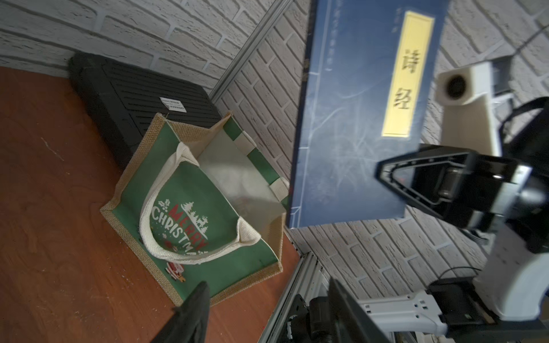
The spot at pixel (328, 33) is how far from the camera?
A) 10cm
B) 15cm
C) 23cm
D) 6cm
B

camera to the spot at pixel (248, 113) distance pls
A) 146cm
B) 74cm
B

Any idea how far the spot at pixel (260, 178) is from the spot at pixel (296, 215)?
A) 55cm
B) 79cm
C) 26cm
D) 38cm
C

